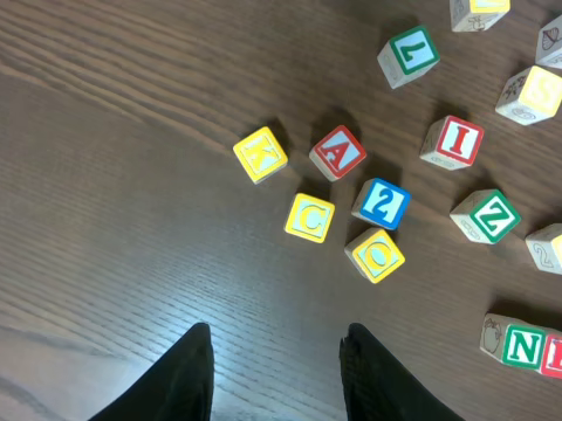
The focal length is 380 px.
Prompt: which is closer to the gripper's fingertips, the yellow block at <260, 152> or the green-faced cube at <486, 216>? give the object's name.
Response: yellow block

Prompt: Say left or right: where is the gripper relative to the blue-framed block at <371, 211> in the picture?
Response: left

